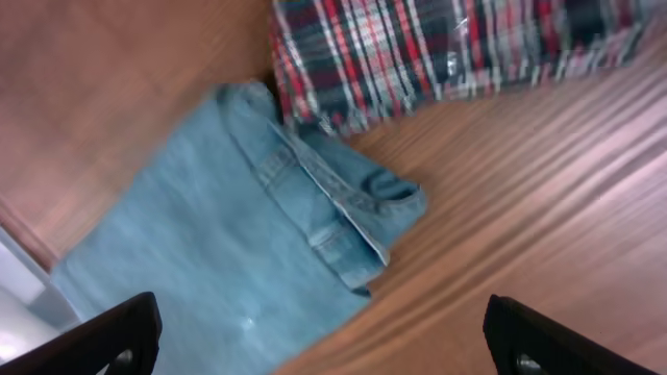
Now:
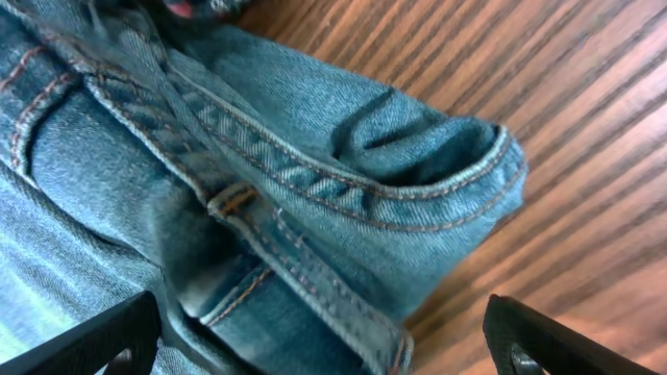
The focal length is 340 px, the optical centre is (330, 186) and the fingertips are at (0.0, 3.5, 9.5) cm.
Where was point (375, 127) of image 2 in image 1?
[379, 182]
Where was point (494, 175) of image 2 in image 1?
[417, 201]
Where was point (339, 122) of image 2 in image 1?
[365, 178]
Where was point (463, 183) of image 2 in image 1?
[408, 204]
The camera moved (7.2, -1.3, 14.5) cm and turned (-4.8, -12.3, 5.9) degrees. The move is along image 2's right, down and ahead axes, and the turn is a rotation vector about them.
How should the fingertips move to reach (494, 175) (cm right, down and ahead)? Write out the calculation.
In image 1: (417, 201)
Lens distortion: small, but the shift is too small to rely on once the turn is undone
Depth: about 8.1 cm
Right of the camera = (x - centre x) * depth / focal length = (494 - 330) * 8.1 / 340 = 3.9 cm
Down from the camera = (y - centre y) * depth / focal length = (175 - 186) * 8.1 / 340 = -0.3 cm
From the fingertips = (right, down, depth) - fingertips = (3.9, -0.3, 8.1) - (0.0, 3.5, 9.5) = (3.9, -3.8, -1.4) cm
Would the fingertips close on that exact spot? no
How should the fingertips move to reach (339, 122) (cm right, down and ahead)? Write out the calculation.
In image 1: (365, 178)
Lens distortion: small
Corrected for the turn = (365, 178) rotated by (4.8, 12.3, -5.9) degrees = (439, 141)
Disparity in x = 439 - 339 = 100 px
Pixels from centre = 439 - 330 = 109 px
Depth = (focal length * move right - pixels from centre * move ahead) / disparity = (340 * 7.2 - 109 * 14.5) / 100 = (2448 - 1580.5) / 100 = 867.5 / 100 = 8.7 cm
Right of the camera = (x - centre x) * depth / focal length = (339 - 330) * 8.7 / 340 = 0.2 cm
Down from the camera = (y - centre y) * depth / focal length = (122 - 186) * 8.7 / 340 = -1.6 cm
From the fingertips = (right, down, depth) - fingertips = (0.2, -1.6, 8.7) - (0.0, 3.5, 9.5) = (0.2, -5.1, -0.8) cm
Would the fingertips close on that exact spot? no
